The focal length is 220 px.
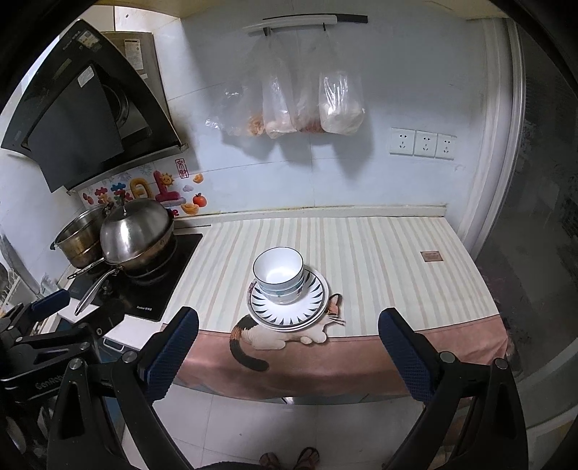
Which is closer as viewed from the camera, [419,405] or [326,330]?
[326,330]

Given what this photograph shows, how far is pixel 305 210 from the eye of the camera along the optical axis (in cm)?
79.0

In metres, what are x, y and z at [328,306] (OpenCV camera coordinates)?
(0.102, 0.141, 0.527)

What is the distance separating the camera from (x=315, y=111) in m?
0.512

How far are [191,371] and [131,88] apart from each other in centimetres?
76.7

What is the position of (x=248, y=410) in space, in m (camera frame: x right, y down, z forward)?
(-0.198, 0.842, 0.924)

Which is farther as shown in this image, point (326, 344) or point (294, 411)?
point (294, 411)

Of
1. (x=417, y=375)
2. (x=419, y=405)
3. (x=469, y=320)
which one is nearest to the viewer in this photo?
(x=417, y=375)

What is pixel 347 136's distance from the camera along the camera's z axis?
60.0cm

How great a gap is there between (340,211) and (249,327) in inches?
19.87

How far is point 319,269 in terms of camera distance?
2.030 ft

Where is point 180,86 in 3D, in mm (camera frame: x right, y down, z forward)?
(-335, -509, 502)

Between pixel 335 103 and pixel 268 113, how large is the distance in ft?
0.569

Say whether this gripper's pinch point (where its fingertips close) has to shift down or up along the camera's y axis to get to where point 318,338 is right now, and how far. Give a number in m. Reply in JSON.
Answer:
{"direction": "down", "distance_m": 0.164}

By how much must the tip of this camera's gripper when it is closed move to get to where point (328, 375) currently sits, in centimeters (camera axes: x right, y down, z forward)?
(8.5, 22.6, 27.2)

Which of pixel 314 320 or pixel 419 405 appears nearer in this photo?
pixel 314 320

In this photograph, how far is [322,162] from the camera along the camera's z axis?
669 millimetres

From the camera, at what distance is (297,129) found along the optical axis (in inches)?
20.16

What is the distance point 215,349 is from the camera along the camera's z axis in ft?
1.530

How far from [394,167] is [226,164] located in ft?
1.853

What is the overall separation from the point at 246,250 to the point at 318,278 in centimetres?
28.0

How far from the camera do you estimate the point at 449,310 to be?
0.448 meters

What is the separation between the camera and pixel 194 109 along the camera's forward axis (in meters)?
0.560

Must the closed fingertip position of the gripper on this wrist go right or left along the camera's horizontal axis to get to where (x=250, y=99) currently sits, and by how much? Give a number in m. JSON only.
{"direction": "left", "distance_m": 0.096}

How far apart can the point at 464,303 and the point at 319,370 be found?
0.429 meters

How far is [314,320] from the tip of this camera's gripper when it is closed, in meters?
0.364

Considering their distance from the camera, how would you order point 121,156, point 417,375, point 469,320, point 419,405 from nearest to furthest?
point 417,375
point 469,320
point 121,156
point 419,405
